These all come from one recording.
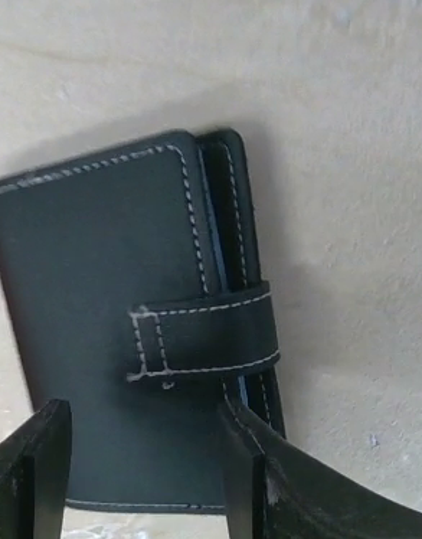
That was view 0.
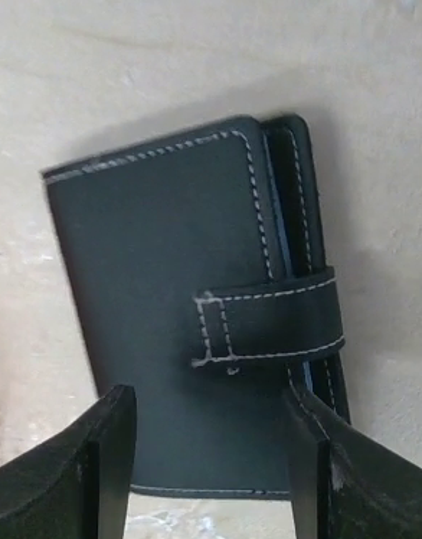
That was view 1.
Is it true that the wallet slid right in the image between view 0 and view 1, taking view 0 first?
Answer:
Yes
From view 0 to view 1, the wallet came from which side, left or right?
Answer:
Left
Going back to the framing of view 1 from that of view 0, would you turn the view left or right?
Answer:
Left
